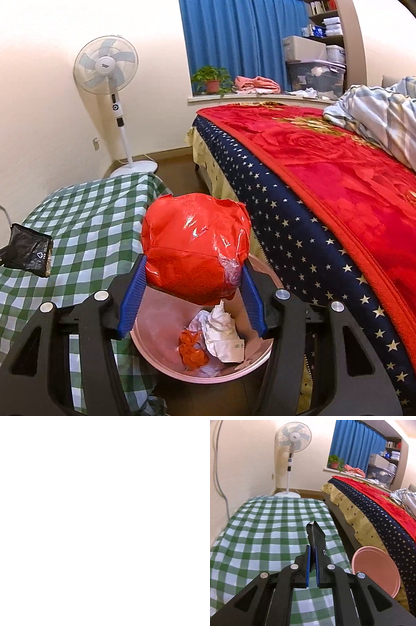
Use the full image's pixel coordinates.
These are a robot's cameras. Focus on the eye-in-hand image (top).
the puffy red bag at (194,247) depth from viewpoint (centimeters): 10
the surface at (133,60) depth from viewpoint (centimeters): 95
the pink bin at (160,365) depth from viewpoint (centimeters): 19
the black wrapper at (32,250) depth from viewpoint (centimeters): 19
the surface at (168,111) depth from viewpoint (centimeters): 144
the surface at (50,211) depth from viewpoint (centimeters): 50
